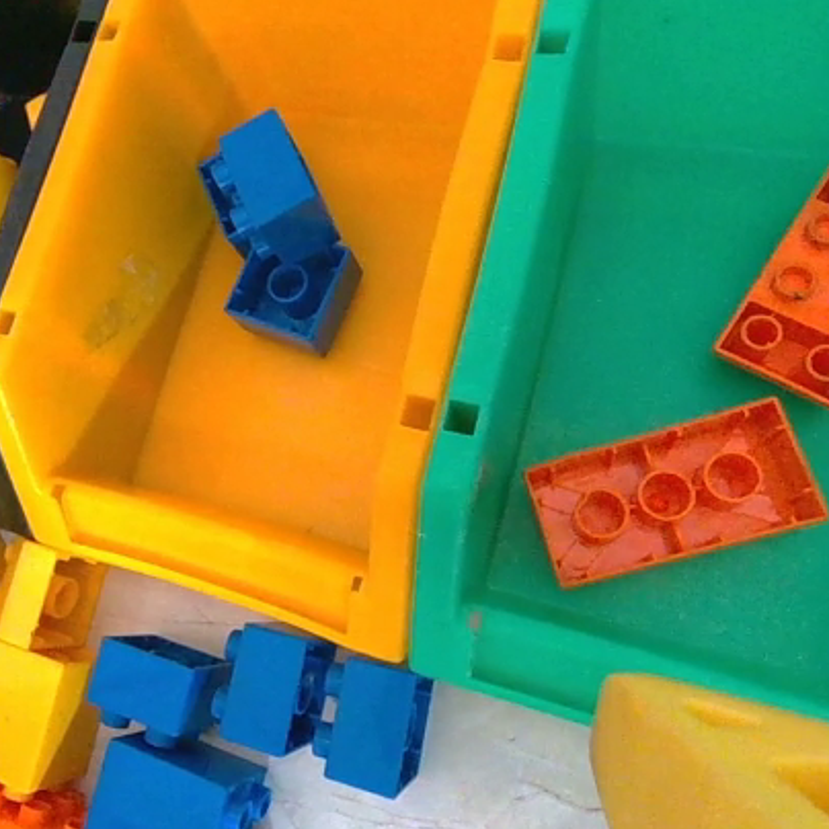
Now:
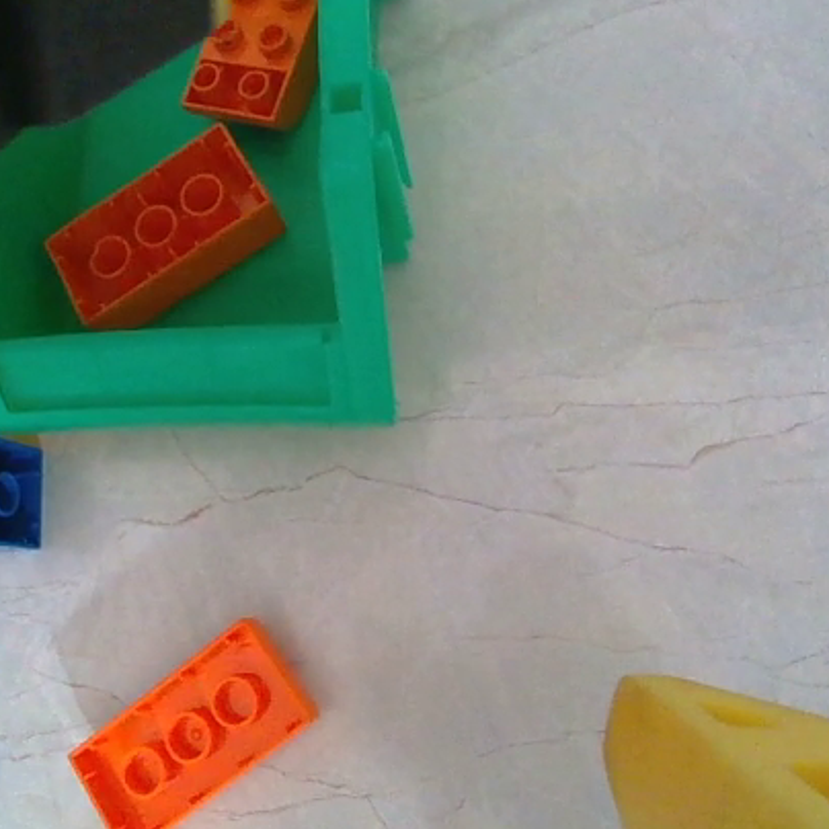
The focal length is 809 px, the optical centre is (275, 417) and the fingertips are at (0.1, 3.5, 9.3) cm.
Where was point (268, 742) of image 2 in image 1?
out of view
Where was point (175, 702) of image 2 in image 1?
out of view
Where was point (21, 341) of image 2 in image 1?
[515, 618]
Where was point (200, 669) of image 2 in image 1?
out of view
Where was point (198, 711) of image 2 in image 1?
out of view
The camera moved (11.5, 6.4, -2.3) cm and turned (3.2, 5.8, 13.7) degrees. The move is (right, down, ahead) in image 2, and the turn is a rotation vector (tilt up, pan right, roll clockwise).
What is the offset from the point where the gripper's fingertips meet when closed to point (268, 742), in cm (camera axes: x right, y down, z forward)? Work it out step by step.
Match in image 1: out of view, so can't triangulate
Depth by eye ≈ 20.7 cm
Right of the camera = (x − centre x) × depth ÷ focal length = (268 − 275) × 20.7 ÷ 809 = -0.2 cm
Down from the camera = (y − centre y) × depth ÷ focal length = (742 − 417) × 20.7 ÷ 809 = 8.3 cm
Offset = (right, down, depth) − fingertips = (-0.2, 8.3, 20.7) − (0.1, 3.5, 9.3) = (-0.3, 4.8, 11.4) cm
Is that point where the fingertips would close? no
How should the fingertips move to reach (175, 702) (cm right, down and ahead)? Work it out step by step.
Match in image 1: out of view, so can't triangulate
Depth by eye ≈ 21.8 cm
Right of the camera = (x − centre x) × depth ÷ focal length = (175 − 275) × 21.8 ÷ 809 = -2.7 cm
Down from the camera = (y − centre y) × depth ÷ focal length = (702 − 417) × 21.8 ÷ 809 = 7.7 cm
Offset = (right, down, depth) − fingertips = (-2.7, 7.7, 21.8) − (0.1, 3.5, 9.3) = (-2.8, 4.2, 12.5) cm
Is that point where the fingertips would close? no
